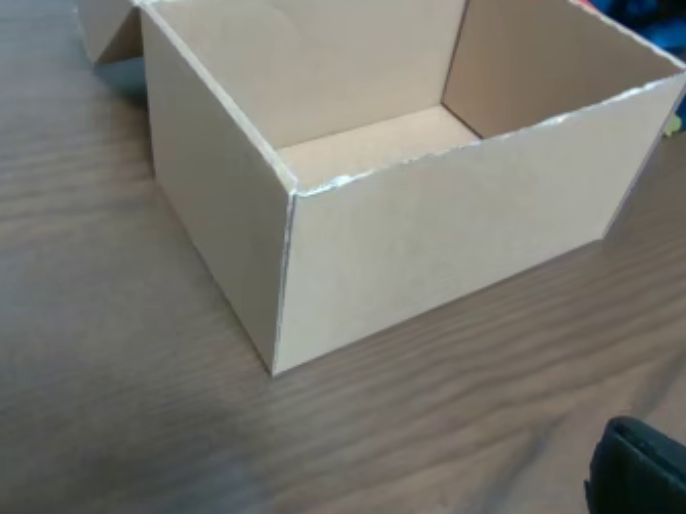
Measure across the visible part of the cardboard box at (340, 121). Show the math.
Actual size ≈ 21.2 cm
Edge pixels: (169, 194), (598, 14)
Size in pixels = √((598 - 169)² + (194 - 14)²) = 465 px
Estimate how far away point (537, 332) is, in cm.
29.3
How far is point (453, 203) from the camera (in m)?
0.254
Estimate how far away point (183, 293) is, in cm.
29.6
